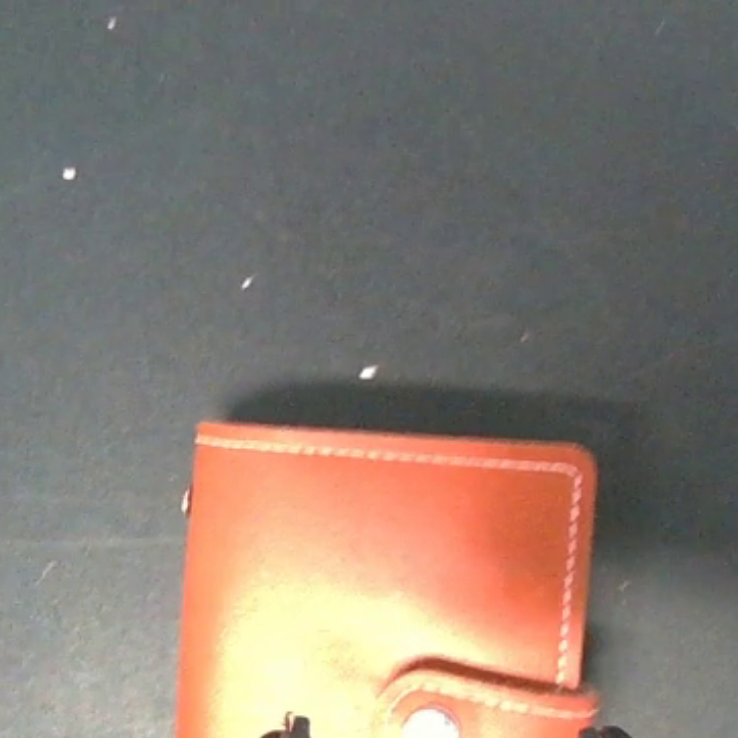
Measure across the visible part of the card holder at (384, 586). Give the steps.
Actual size: about 8.0 cm
Edges: (178, 694), (593, 717)
Size in pixels = sqrt((593 - 178)^2 + (717 - 694)^2) = 416 px
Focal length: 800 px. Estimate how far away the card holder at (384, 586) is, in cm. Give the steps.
Distance from the camera = focal length * actual size / size in pixels = 800 * 8.0 / 416 = 15.4 cm
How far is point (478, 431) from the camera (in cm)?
16.2
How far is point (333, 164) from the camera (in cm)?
16.3
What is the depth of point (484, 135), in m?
0.158
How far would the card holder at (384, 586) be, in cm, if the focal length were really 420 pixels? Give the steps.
Distance from the camera = focal length * actual size / size in pixels = 420 * 8.0 / 416 = 8.1 cm
